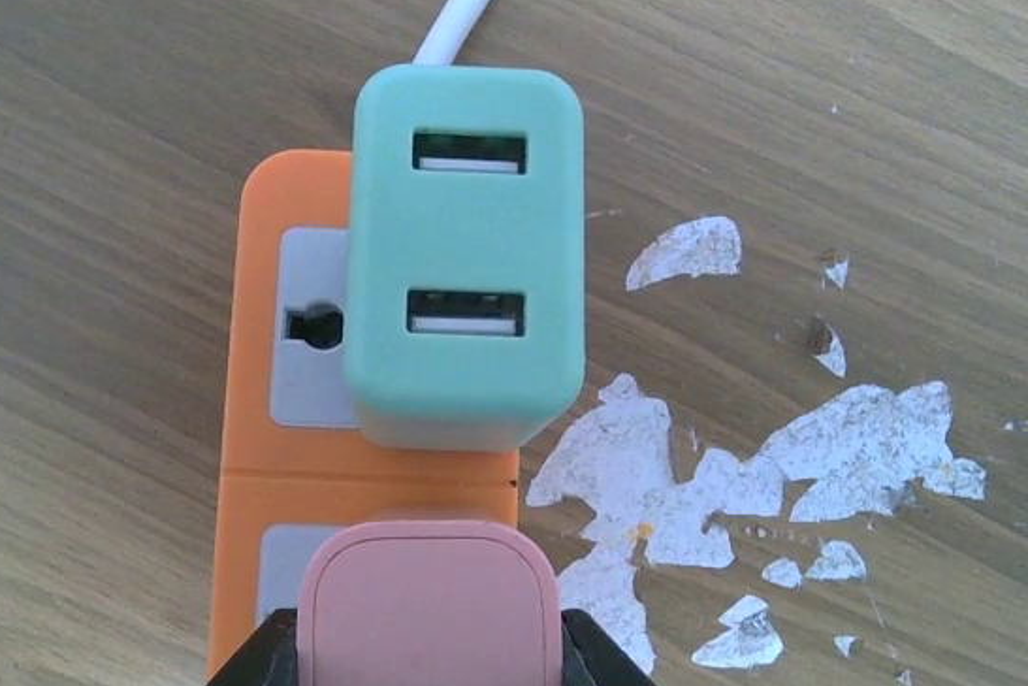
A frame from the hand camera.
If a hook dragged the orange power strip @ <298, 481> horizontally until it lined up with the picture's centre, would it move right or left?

Right.

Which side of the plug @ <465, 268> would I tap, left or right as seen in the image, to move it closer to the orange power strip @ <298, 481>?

Right.

